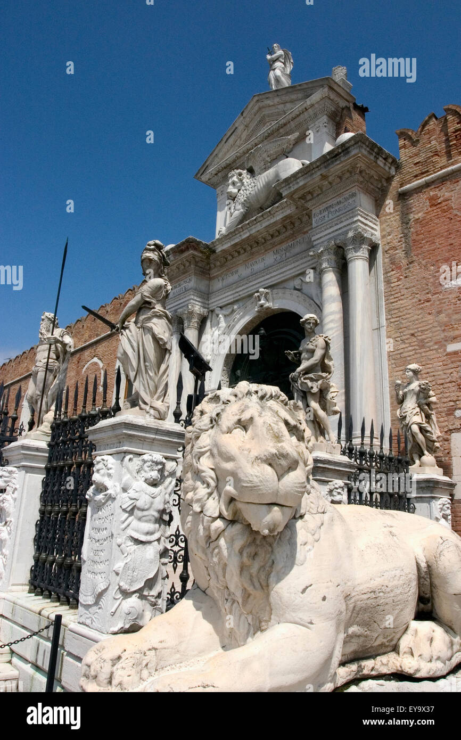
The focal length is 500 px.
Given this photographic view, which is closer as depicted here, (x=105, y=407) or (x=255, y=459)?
(x=255, y=459)

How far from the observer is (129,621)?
122 inches

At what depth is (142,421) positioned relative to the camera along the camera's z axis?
347 cm

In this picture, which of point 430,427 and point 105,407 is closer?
point 105,407

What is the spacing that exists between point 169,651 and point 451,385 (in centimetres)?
736

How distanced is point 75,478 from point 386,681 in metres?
3.30

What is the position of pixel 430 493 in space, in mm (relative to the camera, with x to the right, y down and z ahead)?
(2878, 1782, 7176)

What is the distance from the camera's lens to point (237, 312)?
39.7ft

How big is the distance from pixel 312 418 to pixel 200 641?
4.55 meters

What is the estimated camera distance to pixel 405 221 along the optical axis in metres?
9.50

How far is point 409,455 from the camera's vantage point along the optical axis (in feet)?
25.1

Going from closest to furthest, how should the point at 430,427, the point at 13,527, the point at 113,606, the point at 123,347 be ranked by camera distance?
the point at 113,606, the point at 123,347, the point at 13,527, the point at 430,427

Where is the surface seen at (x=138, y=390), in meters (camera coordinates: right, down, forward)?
(-0.70, 0.16, 3.80)

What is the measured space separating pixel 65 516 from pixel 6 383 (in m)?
25.2

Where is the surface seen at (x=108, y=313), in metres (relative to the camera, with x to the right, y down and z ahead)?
(-4.65, -2.17, 19.03)

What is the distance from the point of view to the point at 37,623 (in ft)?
13.1

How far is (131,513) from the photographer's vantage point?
3.29 meters

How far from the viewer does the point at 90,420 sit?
4586mm

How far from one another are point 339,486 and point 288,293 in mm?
6137

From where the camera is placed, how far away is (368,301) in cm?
912
